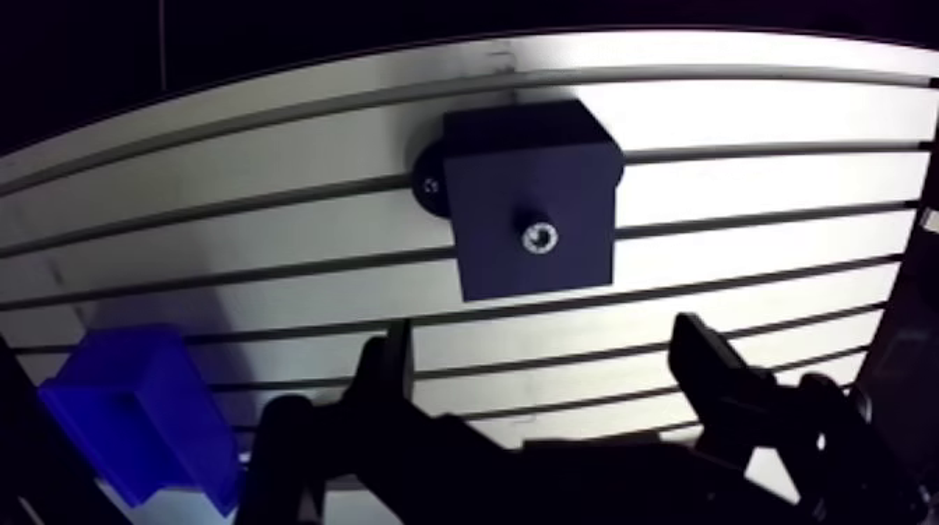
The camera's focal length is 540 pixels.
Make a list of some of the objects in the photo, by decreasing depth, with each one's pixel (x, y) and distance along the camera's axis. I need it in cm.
1. blue plastic bin: [134, 401], 40.5 cm
2. metal bolt: [541, 238], 23.4 cm
3. dark blue box: [510, 168], 22.1 cm

